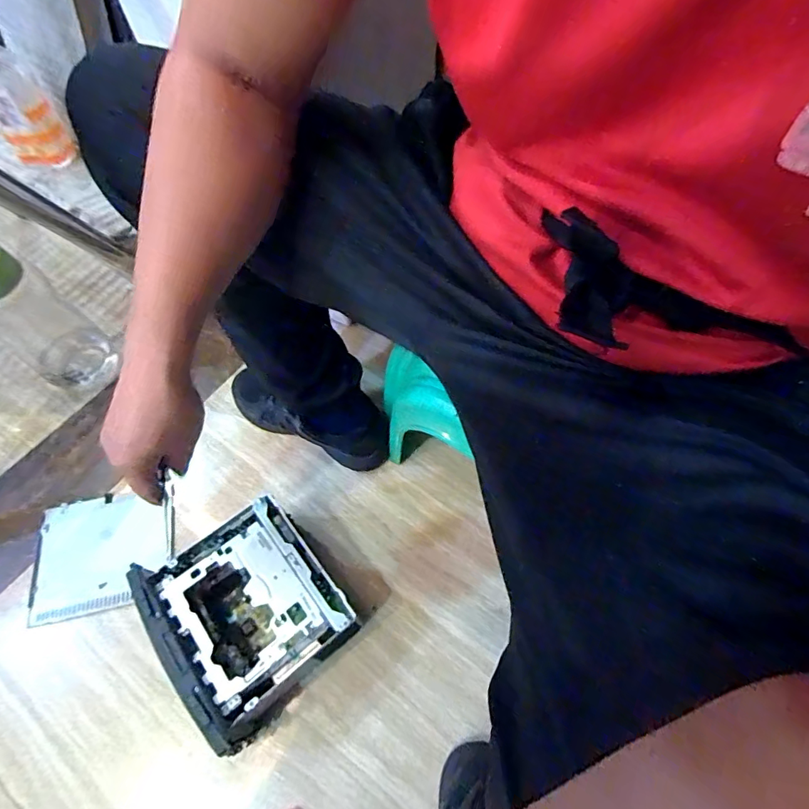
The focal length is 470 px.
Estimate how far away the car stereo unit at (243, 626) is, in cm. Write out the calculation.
Edge pixels: (131, 566), (240, 749)
True size ~ 24.9 cm
Size in the image = sqrt((240 - 131)**2 + (749 - 566)**2) = 213 px
Distance = focal length * true size / size in the image = 470 * 24.9 / 213 = 54.9 cm
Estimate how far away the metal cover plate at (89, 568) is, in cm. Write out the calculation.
Edge pixels: (36, 555), (168, 554)
True size ~ 18.0 cm
Size in the image = sqrt((168 - 36)**2 + (555 - 554)**2) = 132 px
Distance = focal length * true size / size in the image = 470 * 18.0 / 132 = 64.1 cm
